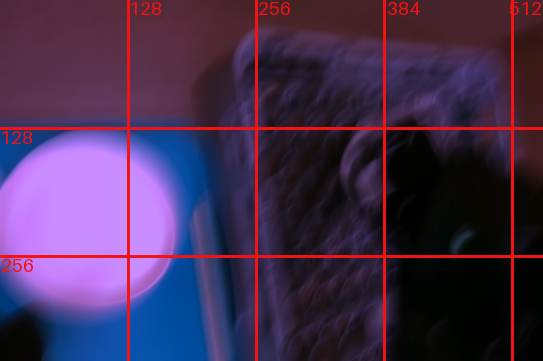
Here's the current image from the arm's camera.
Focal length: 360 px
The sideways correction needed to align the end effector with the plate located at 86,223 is 14.4cm to the left.
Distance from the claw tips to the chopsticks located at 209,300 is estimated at 35.5cm.
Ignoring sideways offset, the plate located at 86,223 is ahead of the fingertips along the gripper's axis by 26.9cm.
